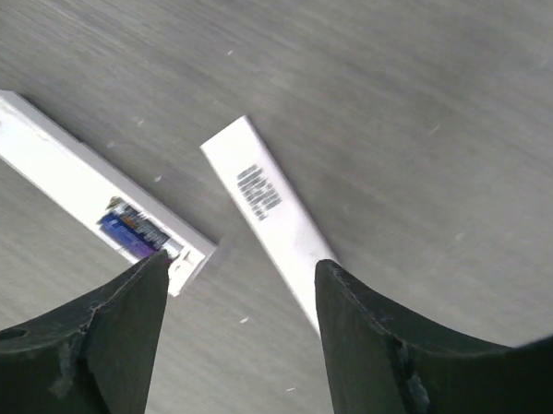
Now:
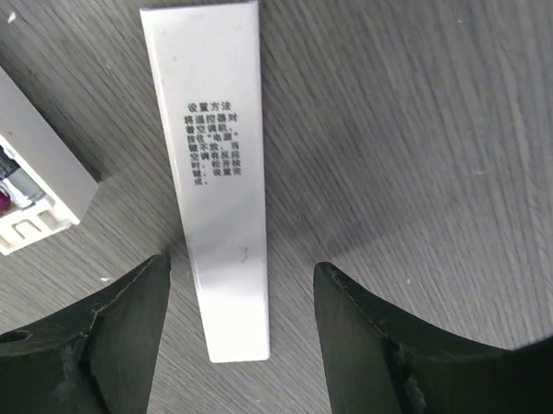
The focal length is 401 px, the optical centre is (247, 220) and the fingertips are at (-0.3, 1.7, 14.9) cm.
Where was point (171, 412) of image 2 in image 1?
out of view
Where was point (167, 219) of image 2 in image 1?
[260, 256]
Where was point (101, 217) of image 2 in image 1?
[224, 272]
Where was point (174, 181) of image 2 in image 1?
[249, 223]
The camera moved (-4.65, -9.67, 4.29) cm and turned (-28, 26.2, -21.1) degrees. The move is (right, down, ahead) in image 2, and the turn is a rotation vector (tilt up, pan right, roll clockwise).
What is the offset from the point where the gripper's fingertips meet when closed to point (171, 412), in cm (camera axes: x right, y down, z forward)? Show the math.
In image 1: out of view, so can't triangulate
Depth by eye ≈ 22.7 cm
Right of the camera ≈ -4.4 cm
Down from the camera ≈ 11.0 cm
Offset = (right, down, depth) - fingertips = (-4.4, 11.0, 22.7) - (-0.3, 1.7, 14.9) = (-4.1, 9.3, 7.8) cm
Between the fingers? no
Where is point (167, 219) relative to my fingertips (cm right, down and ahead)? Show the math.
In image 1: (260, 256)
Lens distortion: small
Corrected for the turn = (260, 256) rotated by (28, -26.2, 21.1) degrees = (83, 8)
Shift in y = 8 - 219 = -211 px
Pixels from centre = 8 - 220 = -212 px
Depth = (focal length · move down - pixels from centre · move ahead) / shift = (401 · (-9.67) - (-212) · 4.29) / (-211) = (-3877.67 - (-909.48)) / (-211) = -2968.19 / (-211) = 14.1 cm
Right of the camera = (x - centre x) · depth / focal length = (167 - 247) · 14.1 / 401 = -2.8 cm
Down from the camera = (y - centre y) · depth / focal length = (219 - 220) · 14.1 / 401 = 0.0 cm
Offset = (right, down, depth) - fingertips = (-2.8, 0.0, 14.1) - (-0.3, 1.7, 14.9) = (-2.5, -1.7, -0.8) cm
Between the fingers? maybe
